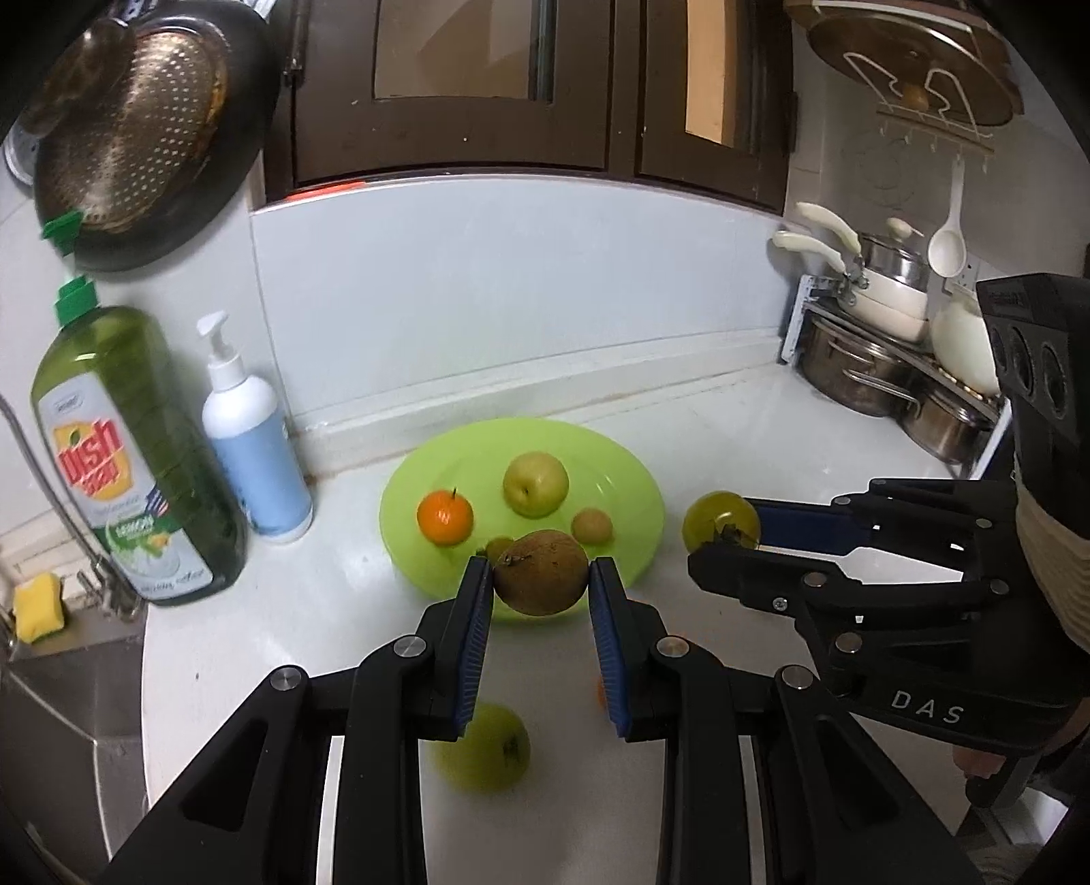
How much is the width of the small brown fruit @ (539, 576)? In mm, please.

~27 mm

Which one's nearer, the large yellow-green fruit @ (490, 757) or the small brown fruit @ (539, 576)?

The small brown fruit

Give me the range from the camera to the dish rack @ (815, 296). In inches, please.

~21.1 in

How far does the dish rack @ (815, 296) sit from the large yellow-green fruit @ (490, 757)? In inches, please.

~28.7 in

